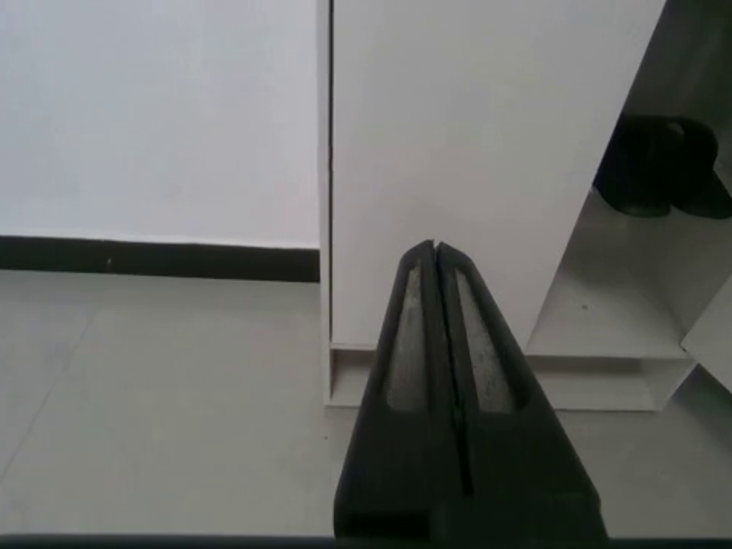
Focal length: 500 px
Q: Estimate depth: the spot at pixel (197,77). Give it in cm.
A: 61.4
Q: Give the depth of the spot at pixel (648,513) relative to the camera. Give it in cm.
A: 57.0
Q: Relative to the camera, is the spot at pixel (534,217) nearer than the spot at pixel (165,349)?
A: Yes
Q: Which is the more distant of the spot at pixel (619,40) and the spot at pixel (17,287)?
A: spot at pixel (17,287)
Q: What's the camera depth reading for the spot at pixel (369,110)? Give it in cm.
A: 37.2
